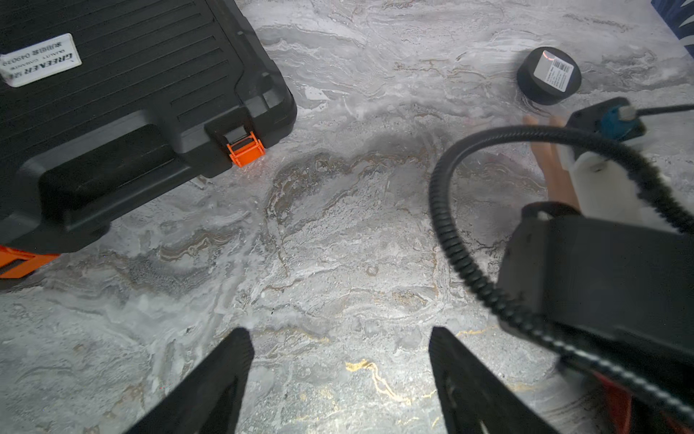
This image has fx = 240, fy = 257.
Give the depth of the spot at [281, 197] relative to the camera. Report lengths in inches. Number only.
11.6
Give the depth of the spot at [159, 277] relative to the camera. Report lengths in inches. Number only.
10.3
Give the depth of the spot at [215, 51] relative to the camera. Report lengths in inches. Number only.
9.8
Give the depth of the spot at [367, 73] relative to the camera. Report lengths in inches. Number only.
13.8
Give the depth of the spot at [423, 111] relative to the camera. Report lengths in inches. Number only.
13.4
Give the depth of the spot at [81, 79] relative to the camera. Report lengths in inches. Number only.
9.2
